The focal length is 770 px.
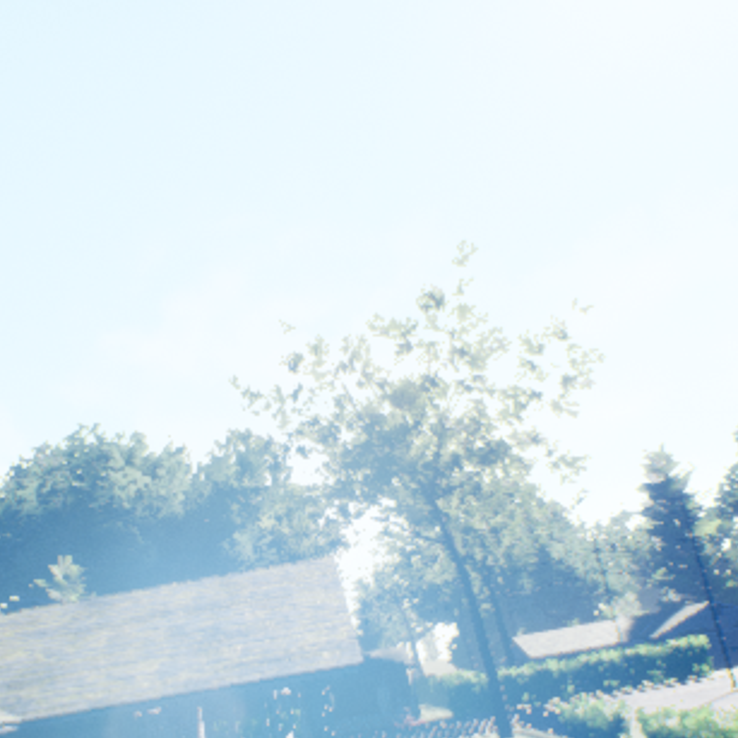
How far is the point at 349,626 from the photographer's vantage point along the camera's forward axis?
10.5 metres

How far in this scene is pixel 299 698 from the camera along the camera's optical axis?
61.9 metres

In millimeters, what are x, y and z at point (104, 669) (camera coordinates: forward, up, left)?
(10016, -4304, 3773)

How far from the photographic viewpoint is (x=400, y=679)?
67646mm

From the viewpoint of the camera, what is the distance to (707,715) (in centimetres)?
2015

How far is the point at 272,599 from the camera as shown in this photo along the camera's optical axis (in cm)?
1246

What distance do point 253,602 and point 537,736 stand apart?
29822 mm

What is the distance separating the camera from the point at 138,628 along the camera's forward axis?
11852 millimetres

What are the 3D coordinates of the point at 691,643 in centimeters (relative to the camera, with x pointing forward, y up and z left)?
(5903, -2170, -2468)

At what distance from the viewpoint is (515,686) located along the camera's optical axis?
56.5 metres

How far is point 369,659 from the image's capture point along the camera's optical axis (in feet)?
209

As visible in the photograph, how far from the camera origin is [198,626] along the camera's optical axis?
1151cm

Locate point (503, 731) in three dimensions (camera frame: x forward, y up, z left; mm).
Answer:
(38007, -19127, -6998)

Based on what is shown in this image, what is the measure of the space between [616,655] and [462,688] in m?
12.3

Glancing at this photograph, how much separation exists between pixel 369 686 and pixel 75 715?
2517 inches
